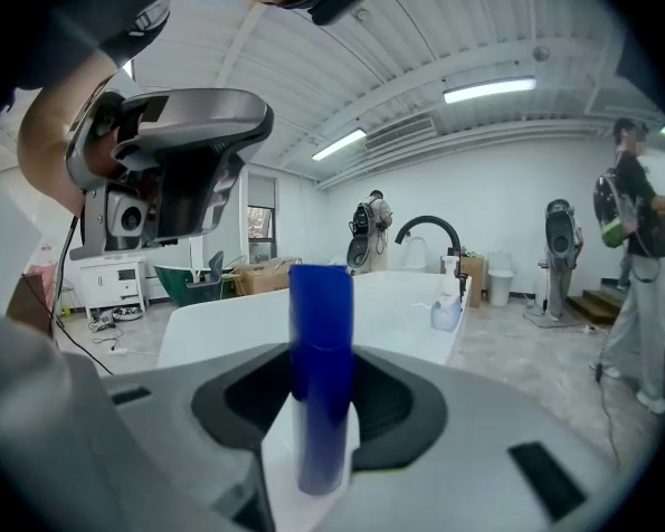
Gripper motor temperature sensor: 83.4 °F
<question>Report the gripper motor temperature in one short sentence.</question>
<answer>The gripper motor temperature is 83.4 °F.</answer>
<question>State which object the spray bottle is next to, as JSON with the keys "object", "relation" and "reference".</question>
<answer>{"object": "spray bottle", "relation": "next to", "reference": "black faucet"}</answer>
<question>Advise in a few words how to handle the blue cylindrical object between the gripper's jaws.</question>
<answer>Grip its sides gently and evenly</answer>
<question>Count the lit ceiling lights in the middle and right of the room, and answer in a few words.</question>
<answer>Two lights</answer>
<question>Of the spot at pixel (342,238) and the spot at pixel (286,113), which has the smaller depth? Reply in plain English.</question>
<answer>The spot at pixel (286,113), by the look of it.</answer>
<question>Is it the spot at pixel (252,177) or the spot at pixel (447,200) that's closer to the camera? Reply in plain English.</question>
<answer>The spot at pixel (447,200), I think.</answer>
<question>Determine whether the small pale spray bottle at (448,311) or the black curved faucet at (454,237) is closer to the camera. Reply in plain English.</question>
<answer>Should be the small pale spray bottle.</answer>
